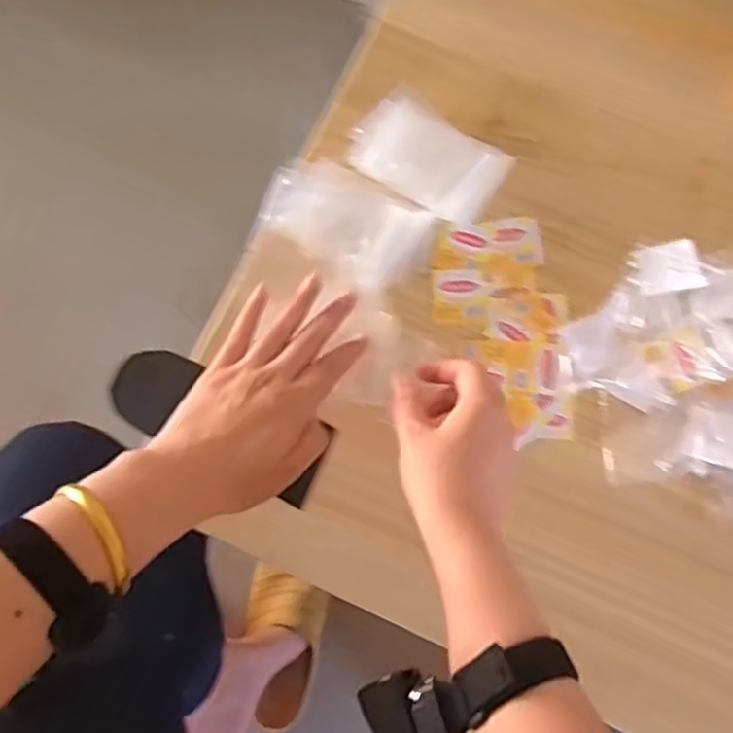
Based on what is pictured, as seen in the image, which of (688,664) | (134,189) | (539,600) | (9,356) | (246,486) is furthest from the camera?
(134,189)

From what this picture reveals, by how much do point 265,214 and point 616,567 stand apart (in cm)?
42.8

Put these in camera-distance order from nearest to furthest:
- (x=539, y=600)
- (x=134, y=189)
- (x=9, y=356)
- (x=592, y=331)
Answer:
(x=592, y=331), (x=539, y=600), (x=9, y=356), (x=134, y=189)

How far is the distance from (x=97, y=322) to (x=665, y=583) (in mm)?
1235

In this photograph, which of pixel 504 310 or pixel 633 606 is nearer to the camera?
pixel 504 310

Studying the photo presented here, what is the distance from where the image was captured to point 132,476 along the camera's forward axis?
0.433m

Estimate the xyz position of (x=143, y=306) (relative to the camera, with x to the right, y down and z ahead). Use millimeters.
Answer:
(-466, -125, 1609)

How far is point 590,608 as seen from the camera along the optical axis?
67.4 centimetres

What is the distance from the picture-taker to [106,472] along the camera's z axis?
0.429m

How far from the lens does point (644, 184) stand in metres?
0.662

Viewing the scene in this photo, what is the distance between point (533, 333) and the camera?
558 millimetres

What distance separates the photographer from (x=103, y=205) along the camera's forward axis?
5.010 ft

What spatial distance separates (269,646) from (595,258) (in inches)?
22.77

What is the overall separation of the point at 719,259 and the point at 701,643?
1.030ft

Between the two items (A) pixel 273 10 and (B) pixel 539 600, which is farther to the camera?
(A) pixel 273 10

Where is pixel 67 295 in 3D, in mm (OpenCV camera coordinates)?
(-579, -138, 1498)

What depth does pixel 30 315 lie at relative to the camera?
143.6cm

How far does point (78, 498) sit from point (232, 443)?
0.303ft

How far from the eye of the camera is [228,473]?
0.456 meters

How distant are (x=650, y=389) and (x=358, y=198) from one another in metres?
0.257

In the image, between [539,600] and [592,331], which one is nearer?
[592,331]

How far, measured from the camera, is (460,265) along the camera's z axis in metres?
0.582

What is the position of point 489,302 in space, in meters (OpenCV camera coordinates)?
(0.092, -0.048, 0.567)
